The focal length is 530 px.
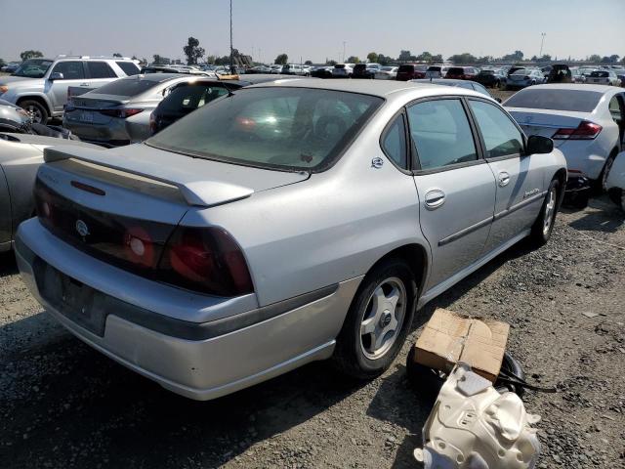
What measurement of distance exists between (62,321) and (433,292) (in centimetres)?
210

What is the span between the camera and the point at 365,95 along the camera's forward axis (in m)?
3.06

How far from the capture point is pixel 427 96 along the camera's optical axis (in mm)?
3287

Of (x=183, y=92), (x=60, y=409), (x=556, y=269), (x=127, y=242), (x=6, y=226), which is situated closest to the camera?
(x=127, y=242)

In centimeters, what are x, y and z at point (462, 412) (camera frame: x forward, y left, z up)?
(219, -62, -74)

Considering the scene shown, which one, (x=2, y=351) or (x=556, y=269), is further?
(x=556, y=269)

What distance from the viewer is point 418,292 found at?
10.3 ft

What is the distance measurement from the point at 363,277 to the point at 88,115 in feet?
24.3

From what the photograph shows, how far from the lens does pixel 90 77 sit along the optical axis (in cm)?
1277

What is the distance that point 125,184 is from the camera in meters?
2.24

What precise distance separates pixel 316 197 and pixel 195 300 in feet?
2.30

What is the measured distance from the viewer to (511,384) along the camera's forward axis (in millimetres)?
2705

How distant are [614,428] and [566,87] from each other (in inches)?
259

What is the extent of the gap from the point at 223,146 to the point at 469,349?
169cm

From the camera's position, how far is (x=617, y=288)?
437 centimetres

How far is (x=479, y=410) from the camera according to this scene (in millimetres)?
2188

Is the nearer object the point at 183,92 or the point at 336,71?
the point at 183,92

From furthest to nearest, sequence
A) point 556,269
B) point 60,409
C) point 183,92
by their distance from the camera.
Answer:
point 183,92 → point 556,269 → point 60,409

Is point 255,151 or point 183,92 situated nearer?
point 255,151

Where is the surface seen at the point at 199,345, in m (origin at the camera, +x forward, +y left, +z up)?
(1.93, 0.41, -0.41)

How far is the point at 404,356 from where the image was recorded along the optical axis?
3.21 m

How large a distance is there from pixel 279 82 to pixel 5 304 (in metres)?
2.43

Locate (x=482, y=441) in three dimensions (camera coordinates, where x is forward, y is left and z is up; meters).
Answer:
(2.05, -0.66, -0.81)
